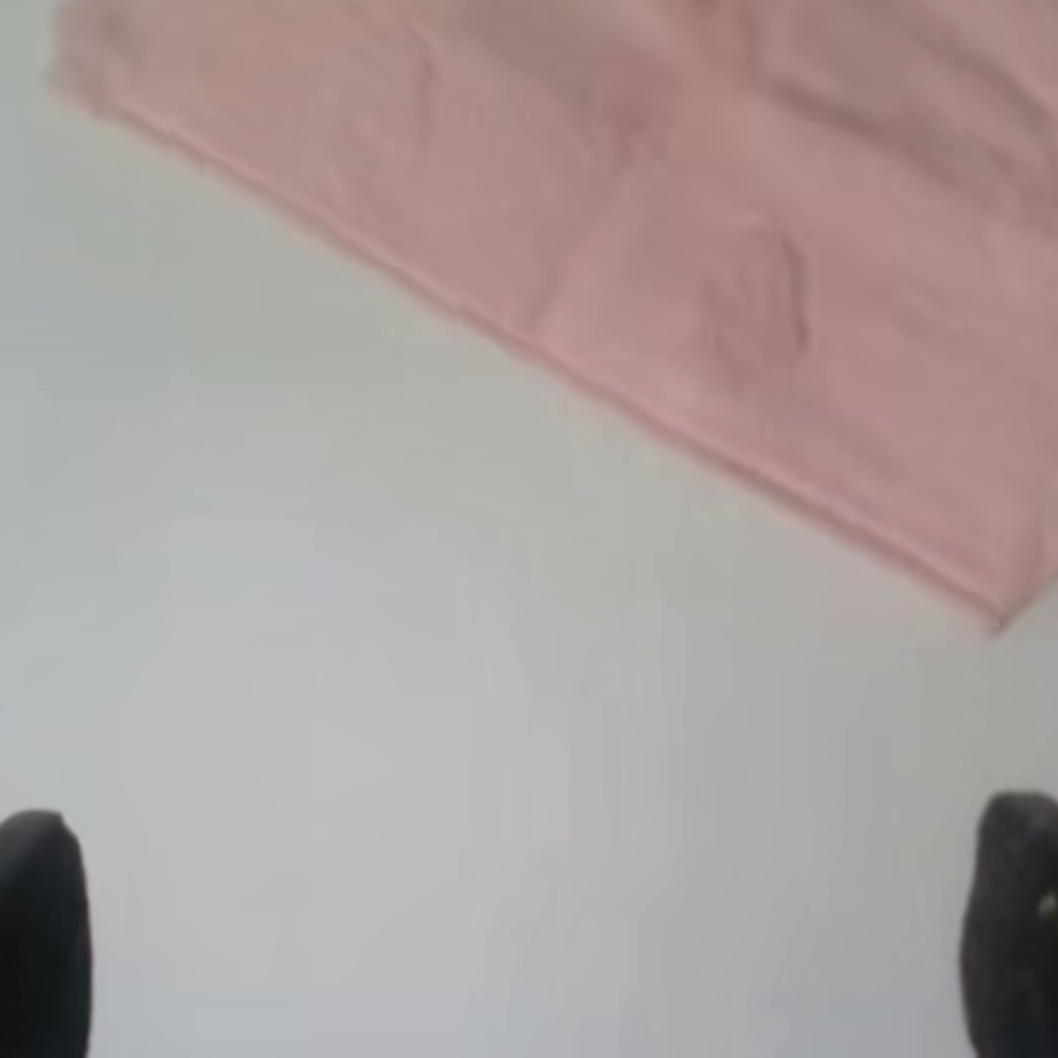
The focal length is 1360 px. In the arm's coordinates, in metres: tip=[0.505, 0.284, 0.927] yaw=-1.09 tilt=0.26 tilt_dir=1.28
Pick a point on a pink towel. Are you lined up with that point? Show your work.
Pink towel: at (847, 226)
Spot straight below the gripper: (628, 506)
Error right in the picture ≈ 0.040 m
Error up in the picture ≈ 0.053 m
Picture right, in the arm's axes = (cos(yaw), sin(yaw)) = (cos(-1.09), sin(-1.09)) = (0.462, -0.887)
Picture up, in the arm's axes = (-sin(yaw), cos(yaw)) = (0.887, 0.462)
Move = error right · picture right + error up · picture up = 0.040 · (0.462, -0.887) + 0.053 · (0.887, 0.462) = (0.065, -0.011) m
Goal = tip + move = (0.505, 0.284) + (0.065, -0.011) = (0.570, 0.273) m
Distance to move = √(0.065² + (-0.011)²) = 0.066 m
Lined up (within 0.02 m)? 0.066 ≥ 0.02, so no
